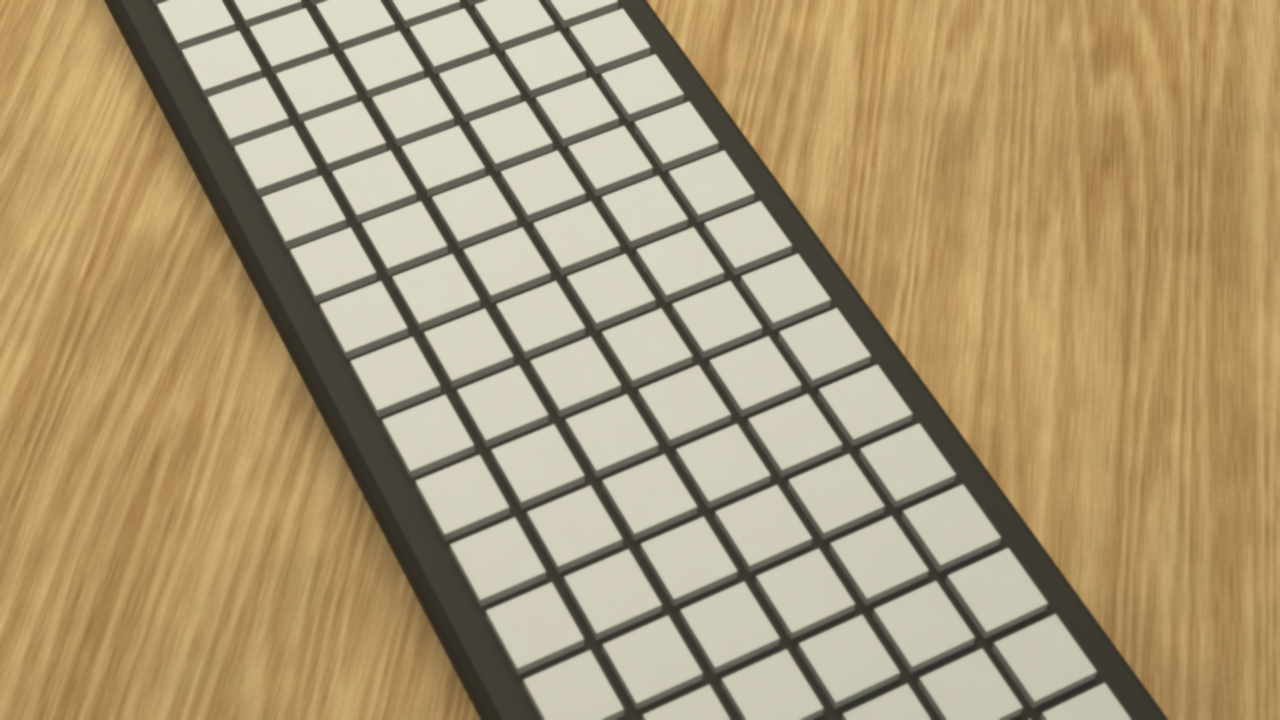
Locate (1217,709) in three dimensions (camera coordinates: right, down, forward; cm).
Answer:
(12.8, 7.7, 49.3)

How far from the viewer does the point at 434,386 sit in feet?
1.710

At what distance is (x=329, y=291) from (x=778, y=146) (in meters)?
0.130

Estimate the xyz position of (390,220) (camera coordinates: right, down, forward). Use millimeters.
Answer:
(-62, -35, 551)

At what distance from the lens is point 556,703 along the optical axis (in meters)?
0.472

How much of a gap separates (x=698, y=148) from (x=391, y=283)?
0.087 m

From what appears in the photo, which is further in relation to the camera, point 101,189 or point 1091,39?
point 1091,39

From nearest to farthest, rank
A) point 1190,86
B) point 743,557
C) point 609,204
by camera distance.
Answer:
point 743,557, point 609,204, point 1190,86

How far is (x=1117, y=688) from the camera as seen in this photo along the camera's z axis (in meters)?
0.480

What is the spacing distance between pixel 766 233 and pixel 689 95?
0.053 m

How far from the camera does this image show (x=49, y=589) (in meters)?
0.507

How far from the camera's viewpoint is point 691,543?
0.497m

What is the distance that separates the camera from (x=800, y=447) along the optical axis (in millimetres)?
512

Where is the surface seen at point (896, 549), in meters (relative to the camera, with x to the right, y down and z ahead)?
(0.057, 0.042, 0.496)

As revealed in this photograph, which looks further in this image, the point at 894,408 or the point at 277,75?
the point at 277,75

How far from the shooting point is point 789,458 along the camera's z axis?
0.511m

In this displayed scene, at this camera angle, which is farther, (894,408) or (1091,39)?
(1091,39)

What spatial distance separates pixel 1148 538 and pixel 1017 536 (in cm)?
3.7

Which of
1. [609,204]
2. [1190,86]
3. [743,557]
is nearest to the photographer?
[743,557]

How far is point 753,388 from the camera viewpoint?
1.713 ft

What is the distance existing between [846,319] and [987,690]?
0.345 ft

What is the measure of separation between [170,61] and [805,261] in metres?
0.178

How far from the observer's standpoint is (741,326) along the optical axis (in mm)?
533
